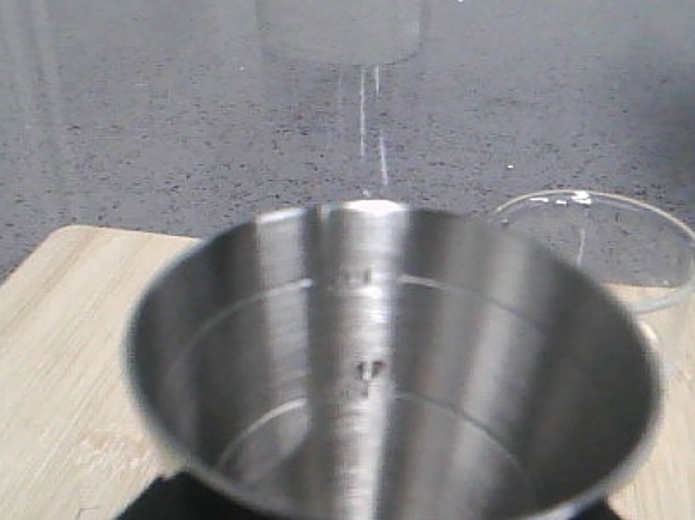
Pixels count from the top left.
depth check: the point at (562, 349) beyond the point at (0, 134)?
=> nope
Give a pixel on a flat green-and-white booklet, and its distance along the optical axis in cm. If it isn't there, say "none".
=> none
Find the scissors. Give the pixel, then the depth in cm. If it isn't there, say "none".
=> none
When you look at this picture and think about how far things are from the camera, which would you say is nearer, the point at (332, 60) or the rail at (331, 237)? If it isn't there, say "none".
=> none
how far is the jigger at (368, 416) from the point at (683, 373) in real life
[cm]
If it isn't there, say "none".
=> 14.3 cm
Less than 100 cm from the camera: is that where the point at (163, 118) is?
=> yep
